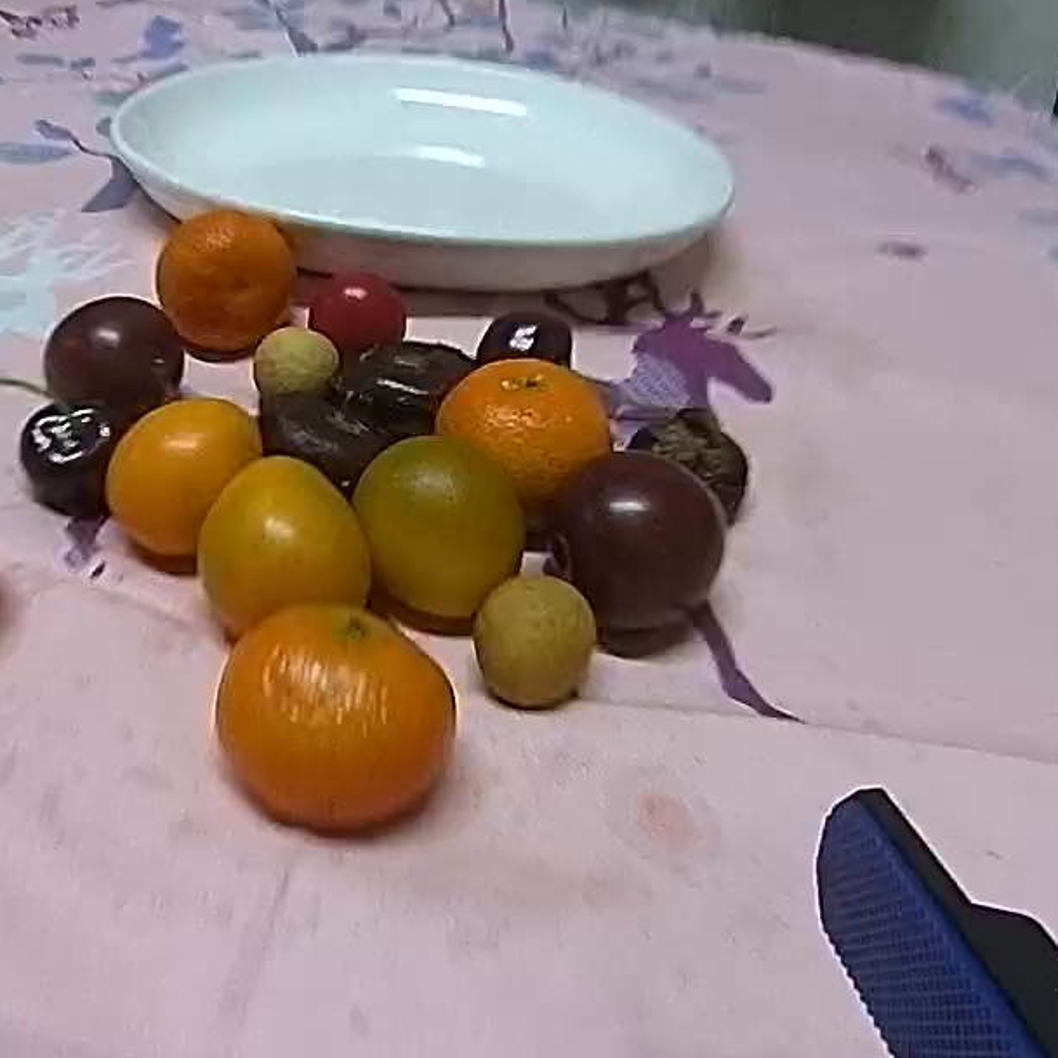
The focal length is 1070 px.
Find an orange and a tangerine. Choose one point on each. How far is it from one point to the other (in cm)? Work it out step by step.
Orange: pixel (334, 720), depth: about 18.1 cm
Tangerine: pixel (228, 264), depth: about 31.5 cm
Difference across the image: about 11.6 cm
Depth difference = 31.5 - 18.1 = 13.4 cm
Distance = sqrt(difference across the image^2 + depth difference^2) = sqrt(11.6^2 + 13.4^2) = 17.7 cm
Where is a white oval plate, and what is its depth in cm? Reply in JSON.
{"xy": [421, 171], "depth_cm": 46.3}
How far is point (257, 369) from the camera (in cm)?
30.1
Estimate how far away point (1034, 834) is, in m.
0.191
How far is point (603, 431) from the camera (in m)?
0.259
